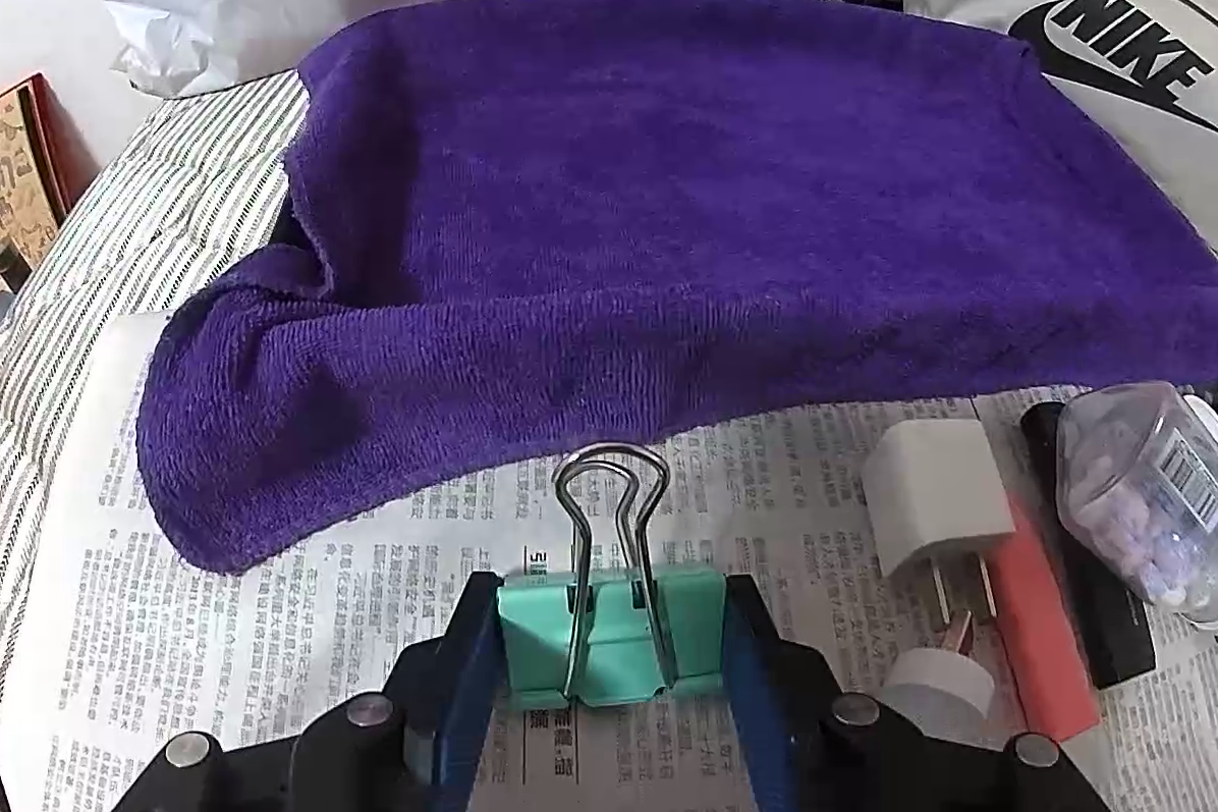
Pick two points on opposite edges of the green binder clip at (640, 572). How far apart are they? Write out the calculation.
True span ≈ 3.8 cm
Endpoints: (508, 578), (717, 570)
Span in pixels = √((717 - 508)² + (578 - 570)²) = 209 px
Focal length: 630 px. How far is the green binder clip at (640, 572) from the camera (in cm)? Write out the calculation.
Distance = focal length · true span / span in pixels = 630 · 3.8 / 209 = 11.5 cm
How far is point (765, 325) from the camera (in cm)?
12.3
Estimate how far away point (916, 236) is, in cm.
18.5
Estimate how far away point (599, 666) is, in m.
0.107
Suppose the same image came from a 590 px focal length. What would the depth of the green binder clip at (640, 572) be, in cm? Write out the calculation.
Distance = focal length · true span / span in pixels = 590 · 3.8 / 209 = 10.7 cm
